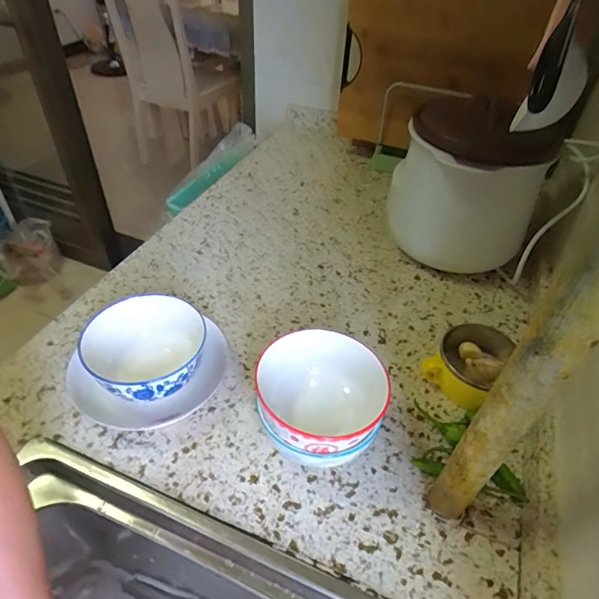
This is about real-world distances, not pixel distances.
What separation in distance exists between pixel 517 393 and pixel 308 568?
235mm

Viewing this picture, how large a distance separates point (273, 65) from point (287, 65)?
3.5 cm

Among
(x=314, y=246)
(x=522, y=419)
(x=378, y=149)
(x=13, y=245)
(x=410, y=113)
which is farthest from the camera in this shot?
(x=13, y=245)

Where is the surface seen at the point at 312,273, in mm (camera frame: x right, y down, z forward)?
(20, -40, 666)

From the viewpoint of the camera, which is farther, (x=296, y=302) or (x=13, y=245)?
(x=13, y=245)

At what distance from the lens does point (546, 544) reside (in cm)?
36.1

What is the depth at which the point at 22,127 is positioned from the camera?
1.641m

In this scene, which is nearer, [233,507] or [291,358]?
[233,507]

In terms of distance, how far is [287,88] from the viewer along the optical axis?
99.5 cm

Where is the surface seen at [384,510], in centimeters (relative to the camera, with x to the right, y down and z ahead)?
(8.1, 20.0, 41.4)

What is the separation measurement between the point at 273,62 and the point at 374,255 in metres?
0.563

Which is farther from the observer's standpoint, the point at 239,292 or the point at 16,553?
the point at 239,292

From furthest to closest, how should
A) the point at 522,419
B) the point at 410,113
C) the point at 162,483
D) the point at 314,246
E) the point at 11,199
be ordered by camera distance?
the point at 11,199
the point at 410,113
the point at 314,246
the point at 162,483
the point at 522,419

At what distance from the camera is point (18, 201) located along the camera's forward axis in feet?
5.746

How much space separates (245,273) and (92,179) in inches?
44.73

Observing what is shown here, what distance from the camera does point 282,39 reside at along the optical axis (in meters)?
0.941

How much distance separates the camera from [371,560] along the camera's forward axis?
383 mm

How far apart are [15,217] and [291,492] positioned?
6.073 feet

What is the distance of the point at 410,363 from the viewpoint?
0.545 m

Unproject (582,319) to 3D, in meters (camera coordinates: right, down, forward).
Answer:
(0.136, 0.009, 0.210)

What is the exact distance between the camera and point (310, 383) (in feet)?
1.518

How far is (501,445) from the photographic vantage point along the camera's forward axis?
0.993ft

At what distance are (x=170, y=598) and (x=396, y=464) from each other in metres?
0.307
